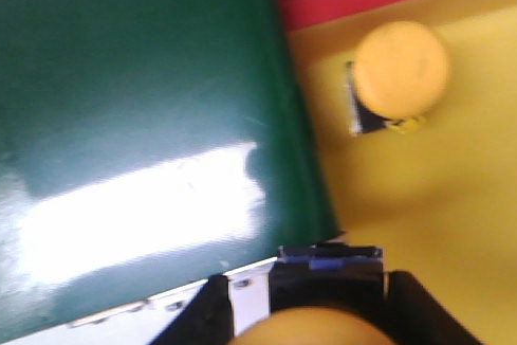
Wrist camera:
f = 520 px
Before I do anything, I need to know how wide the yellow button located at (402, 65) is. Report lengths in m. A rough figure will do. About 0.04 m, judging by the image.
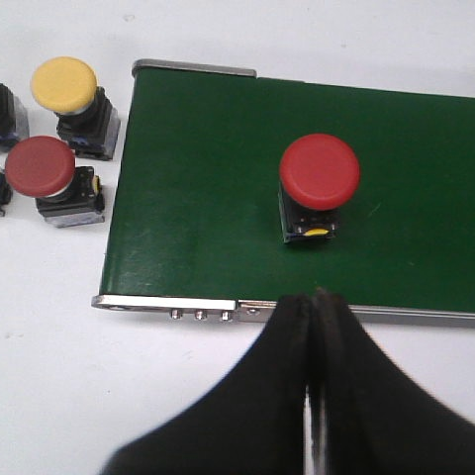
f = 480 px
Before I do anything, I need to know how wide the big glossy red button cap located at (319, 163) is. Report lengths in m. A rough figure will do. About 0.04 m, judging by the image.
